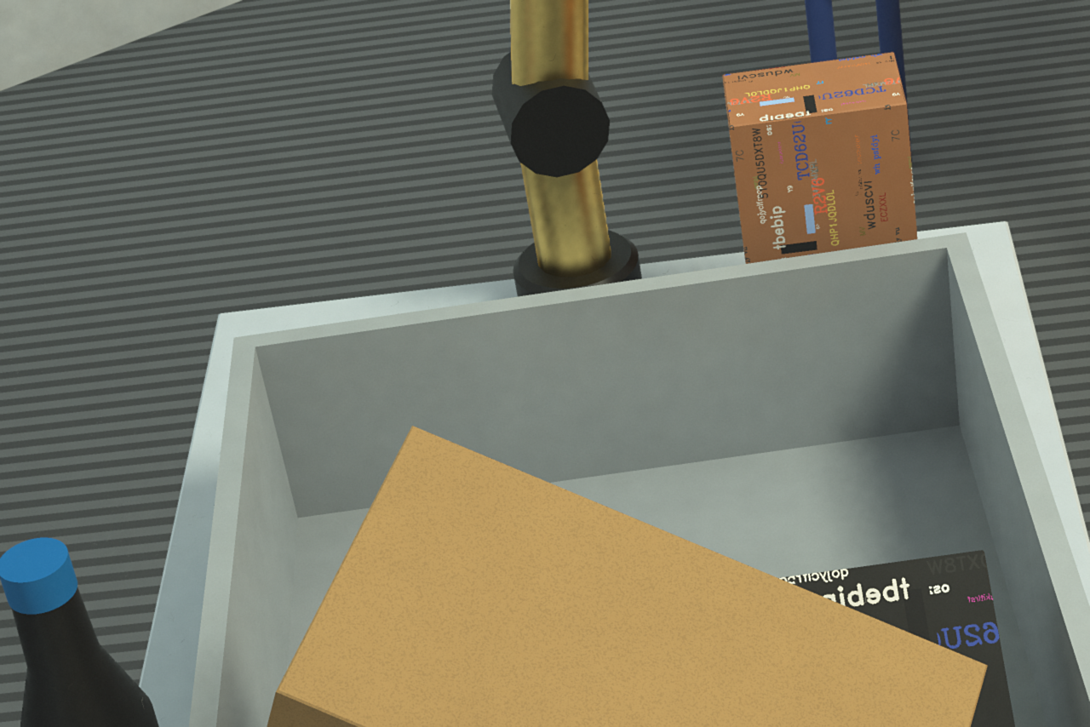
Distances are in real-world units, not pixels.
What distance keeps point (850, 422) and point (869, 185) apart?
132mm

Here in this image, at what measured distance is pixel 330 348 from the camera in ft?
4.69

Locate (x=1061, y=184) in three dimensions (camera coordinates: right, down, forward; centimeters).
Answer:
(62.3, -21.6, 318.6)

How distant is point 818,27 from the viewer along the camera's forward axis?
2.76 meters

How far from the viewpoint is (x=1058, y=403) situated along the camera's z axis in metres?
2.82

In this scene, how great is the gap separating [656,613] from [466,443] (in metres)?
0.42

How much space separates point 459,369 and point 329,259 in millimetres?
1870

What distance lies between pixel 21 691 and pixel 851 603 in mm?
1674

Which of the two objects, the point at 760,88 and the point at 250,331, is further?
the point at 250,331

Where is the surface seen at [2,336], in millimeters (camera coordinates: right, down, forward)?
(-668, -33, 3253)

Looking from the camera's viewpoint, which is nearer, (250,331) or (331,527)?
(331,527)

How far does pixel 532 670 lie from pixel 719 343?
43.6cm

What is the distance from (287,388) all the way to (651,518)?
211 mm

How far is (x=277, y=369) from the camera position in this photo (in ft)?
4.71

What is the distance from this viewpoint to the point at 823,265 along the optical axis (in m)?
1.41

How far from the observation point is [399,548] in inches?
41.61

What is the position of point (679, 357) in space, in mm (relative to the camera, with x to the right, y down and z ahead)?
(73, -3, 1441)

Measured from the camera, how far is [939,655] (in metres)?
1.08

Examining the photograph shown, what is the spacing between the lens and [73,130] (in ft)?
12.10

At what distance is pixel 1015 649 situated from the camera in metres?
1.31
